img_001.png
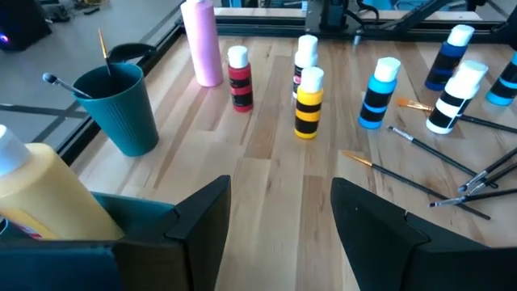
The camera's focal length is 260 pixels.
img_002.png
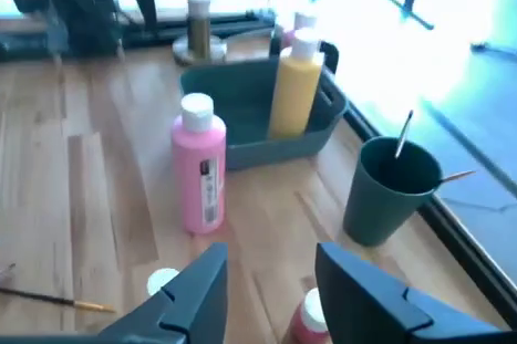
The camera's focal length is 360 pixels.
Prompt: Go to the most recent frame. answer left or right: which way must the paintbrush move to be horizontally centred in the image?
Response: Right.

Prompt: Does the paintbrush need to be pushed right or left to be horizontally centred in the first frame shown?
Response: Left.

